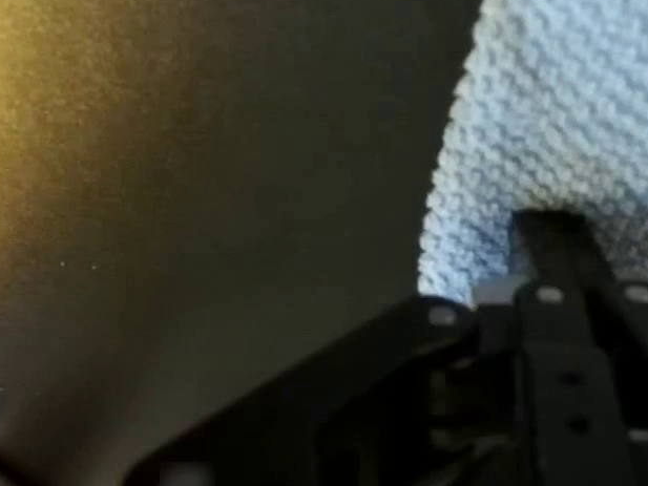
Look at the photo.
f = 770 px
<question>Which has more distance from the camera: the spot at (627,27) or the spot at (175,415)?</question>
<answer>spot at (175,415)</answer>
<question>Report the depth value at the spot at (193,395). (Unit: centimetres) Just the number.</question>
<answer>28.9</answer>
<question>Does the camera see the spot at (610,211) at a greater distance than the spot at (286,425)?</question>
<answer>Yes.</answer>
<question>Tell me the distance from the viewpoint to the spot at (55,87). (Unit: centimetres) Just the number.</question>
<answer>19.4</answer>
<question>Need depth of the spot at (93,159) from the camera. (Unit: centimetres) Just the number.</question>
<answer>20.9</answer>
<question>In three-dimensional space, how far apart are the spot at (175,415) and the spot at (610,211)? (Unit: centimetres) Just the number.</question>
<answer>20.2</answer>
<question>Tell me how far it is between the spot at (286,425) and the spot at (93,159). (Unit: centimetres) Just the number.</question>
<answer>13.1</answer>
